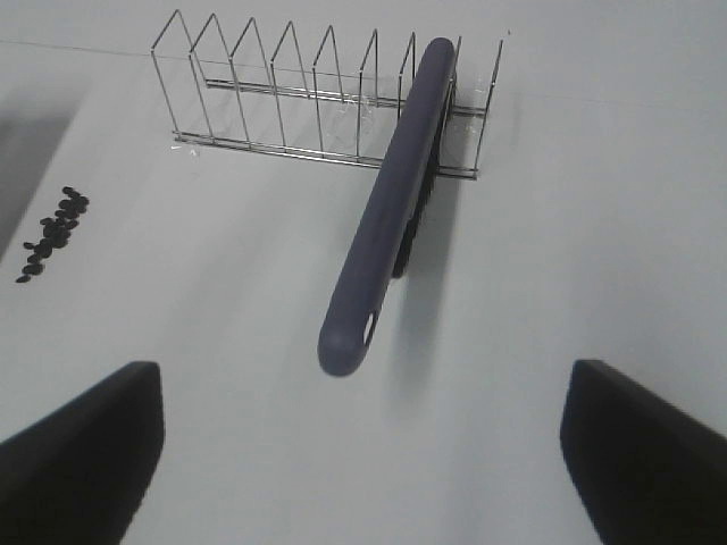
[request] In this picture, how far from the camera is the surface at (392, 403) in metres?
[reply] 0.422 m
[request] Tell me how far into the scene the surface at (495, 425) sits, measured from the camera. I need it in metres.
[reply] 0.412 m
[request] Tell me the distance between the camera and the surface at (99, 210). I need it in metres.
[reply] 0.523 m
[request] Find the depth of the surface at (290, 481). I need it in metres.
[reply] 0.393 m
[request] what is distance of the brush handle near (392, 217) to the camera
I need it in metres.
[reply] 0.369 m
